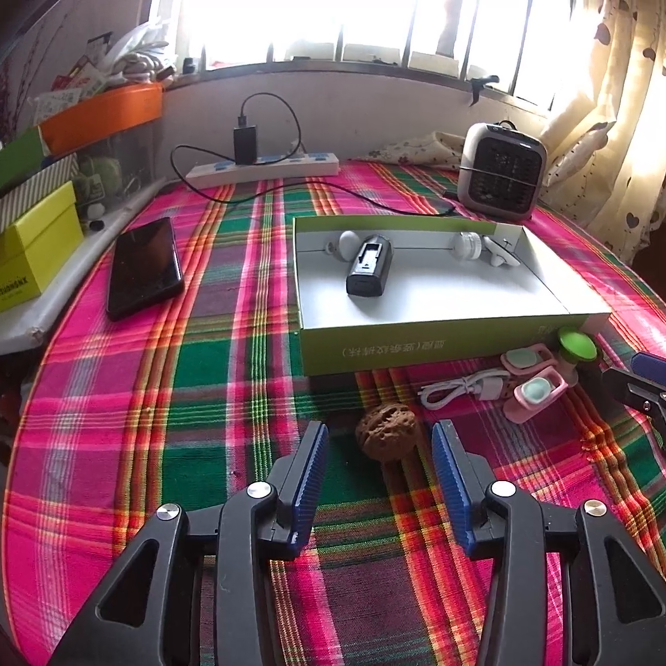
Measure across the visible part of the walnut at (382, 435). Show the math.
Real size ≈ 2.8 cm
Opposite edges: (361, 448), (415, 417)
Apparent size = √((415 - 361)² + (448 - 417)²) = 62 px
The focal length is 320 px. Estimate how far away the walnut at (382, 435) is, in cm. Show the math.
Distance from the camera = focal length × real size / apparent size = 320 × 2.8 / 62 = 14.5 cm
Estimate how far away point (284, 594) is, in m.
0.096
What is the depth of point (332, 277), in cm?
24.1
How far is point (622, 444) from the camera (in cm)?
16.1
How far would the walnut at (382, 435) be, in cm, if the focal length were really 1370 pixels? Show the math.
Distance from the camera = focal length × real size / apparent size = 1370 × 2.8 / 62 = 61.9 cm
